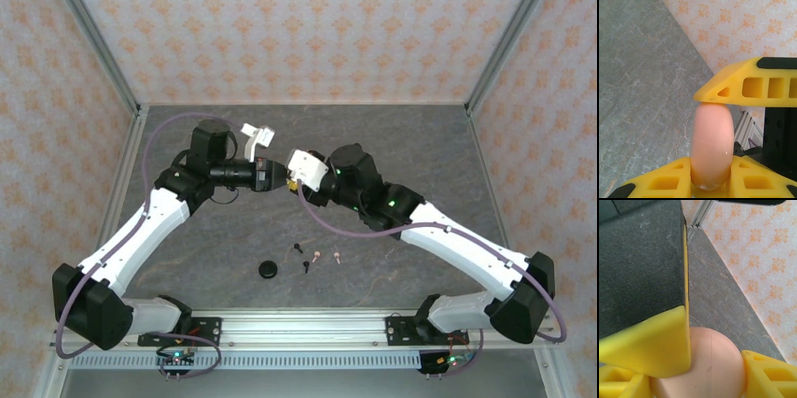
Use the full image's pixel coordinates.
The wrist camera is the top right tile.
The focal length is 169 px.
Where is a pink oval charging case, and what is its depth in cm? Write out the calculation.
Position in the image: (712, 141)
Edge pixels: (708, 189), (716, 104)
Apparent span = √((716 − 708)² + (189 − 104)²) = 85 px
True span ≈ 4.1 cm
Distance from the camera = focal length × true span / apparent span = 169 × 4.1 / 85 = 8.2 cm
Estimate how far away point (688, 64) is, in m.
0.617
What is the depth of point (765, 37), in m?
0.626
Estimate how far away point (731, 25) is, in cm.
65.5
